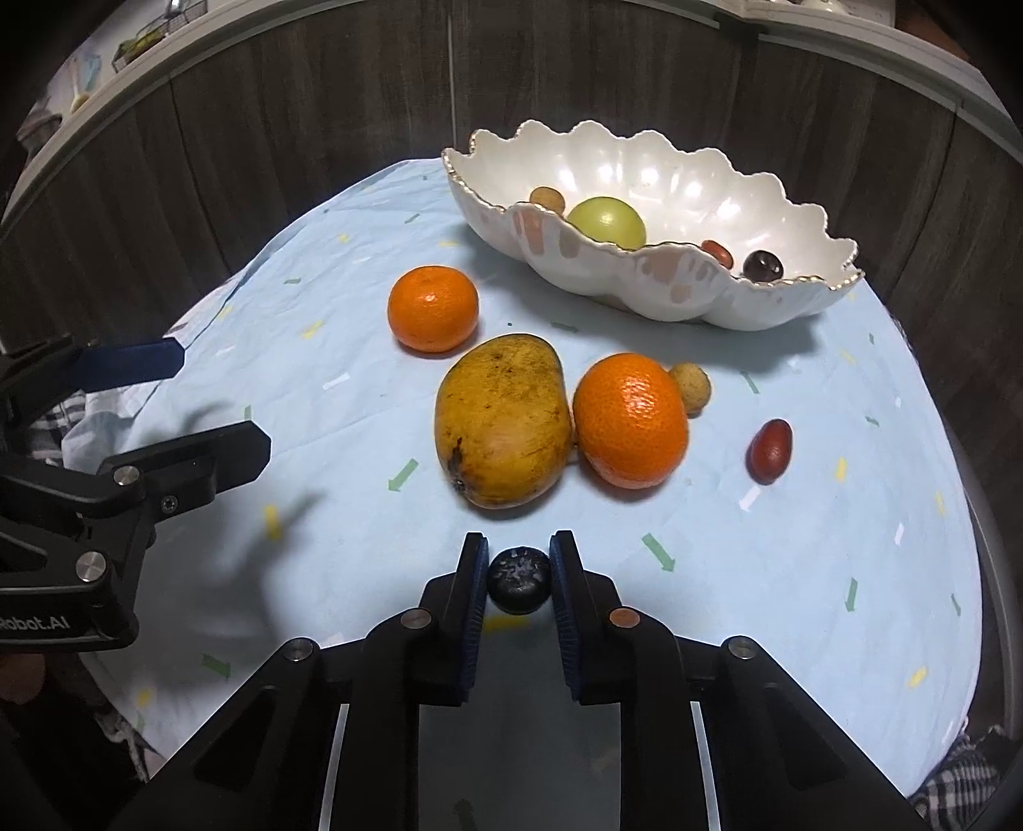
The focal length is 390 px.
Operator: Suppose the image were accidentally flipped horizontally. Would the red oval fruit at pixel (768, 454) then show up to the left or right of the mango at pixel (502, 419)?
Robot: left
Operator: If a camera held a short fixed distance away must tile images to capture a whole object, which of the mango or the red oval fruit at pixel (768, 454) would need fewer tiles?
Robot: the red oval fruit
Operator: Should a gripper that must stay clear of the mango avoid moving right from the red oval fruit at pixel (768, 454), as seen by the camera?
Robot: no
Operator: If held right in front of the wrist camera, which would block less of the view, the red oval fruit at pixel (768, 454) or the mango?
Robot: the red oval fruit
